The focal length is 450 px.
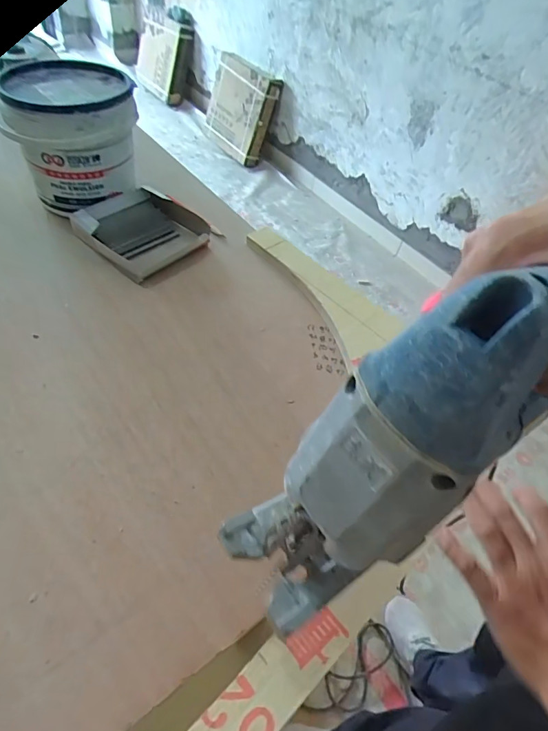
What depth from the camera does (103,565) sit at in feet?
1.169

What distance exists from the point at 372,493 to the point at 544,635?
0.226m

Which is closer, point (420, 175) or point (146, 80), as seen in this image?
point (420, 175)

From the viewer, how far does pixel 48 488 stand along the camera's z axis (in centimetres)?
38.7

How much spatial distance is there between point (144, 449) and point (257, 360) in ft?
0.528

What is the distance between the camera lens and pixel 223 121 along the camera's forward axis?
2116 millimetres

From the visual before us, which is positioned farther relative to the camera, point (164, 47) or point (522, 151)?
point (164, 47)

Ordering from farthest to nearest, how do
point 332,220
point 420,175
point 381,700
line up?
point 332,220 → point 420,175 → point 381,700

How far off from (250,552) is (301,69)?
2.093 m

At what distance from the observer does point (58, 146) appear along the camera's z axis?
0.532 meters

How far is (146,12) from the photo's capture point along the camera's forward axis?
2.200m

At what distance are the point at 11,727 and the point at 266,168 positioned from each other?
2254 millimetres

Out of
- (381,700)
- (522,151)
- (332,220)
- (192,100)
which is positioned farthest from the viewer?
(192,100)

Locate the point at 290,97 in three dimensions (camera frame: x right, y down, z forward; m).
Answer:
(0.071, -1.182, 1.978)

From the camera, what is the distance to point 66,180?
1.869 ft

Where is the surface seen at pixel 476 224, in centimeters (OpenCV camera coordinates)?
(75.0, -52.5, 167.3)

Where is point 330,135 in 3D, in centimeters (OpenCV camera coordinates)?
(24.8, -102.0, 198.9)

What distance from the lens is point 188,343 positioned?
50.6cm

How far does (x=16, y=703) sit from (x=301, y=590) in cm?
21.7

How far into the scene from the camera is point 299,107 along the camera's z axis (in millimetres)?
1997

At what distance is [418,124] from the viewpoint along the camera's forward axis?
170.5 cm

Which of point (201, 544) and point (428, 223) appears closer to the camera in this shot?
point (201, 544)

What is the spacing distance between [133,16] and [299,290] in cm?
250.2
